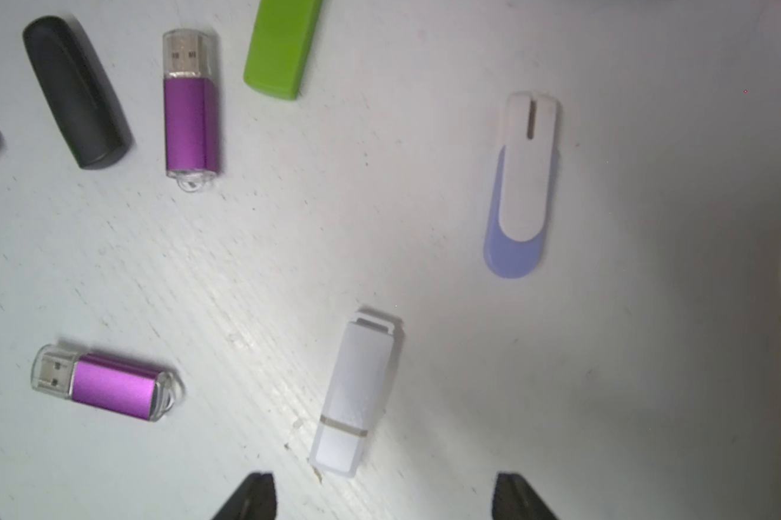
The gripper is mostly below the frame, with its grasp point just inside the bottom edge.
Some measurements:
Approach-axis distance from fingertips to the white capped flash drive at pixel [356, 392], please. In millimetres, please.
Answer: Estimated 48 millimeters.
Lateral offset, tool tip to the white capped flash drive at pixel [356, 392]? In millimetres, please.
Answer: 7 millimeters left, more or less.
